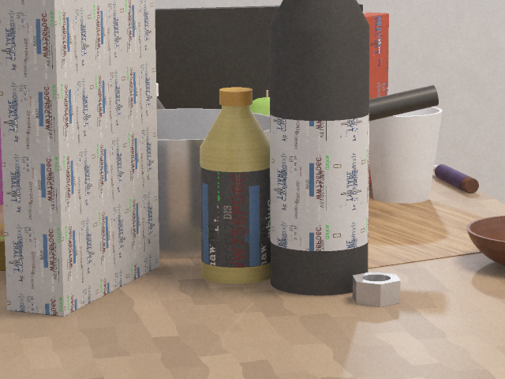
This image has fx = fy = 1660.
- Checking: how far is the marker @ [456, 178] from my camera right now (meters)?
- about 1.92 meters
- Checking: how far is the point at [43, 238] from my camera right now (meters)?
- about 1.39 meters
- Checking: how far is the cup @ [403, 155] from my camera right now (meters)?
- about 1.82 meters
- Checking: how far is the nut @ [376, 289] from my camera right now (meters)?
- about 1.42 meters
- Checking: how far is the bottle @ [235, 194] from my camera right now (meters)?
- about 1.48 meters
- Checking: how far is the point at [50, 206] from my camera right now (meters)?
- about 1.38 meters
